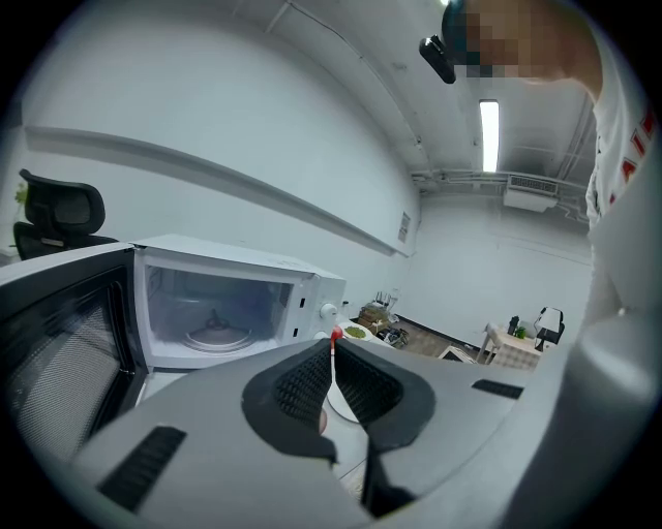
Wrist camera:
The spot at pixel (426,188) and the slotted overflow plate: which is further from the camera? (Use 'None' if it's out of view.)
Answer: None
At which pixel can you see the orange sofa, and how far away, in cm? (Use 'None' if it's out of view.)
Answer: None
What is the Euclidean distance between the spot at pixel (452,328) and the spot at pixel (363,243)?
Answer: 238 cm
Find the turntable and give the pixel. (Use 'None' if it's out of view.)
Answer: (215,337)
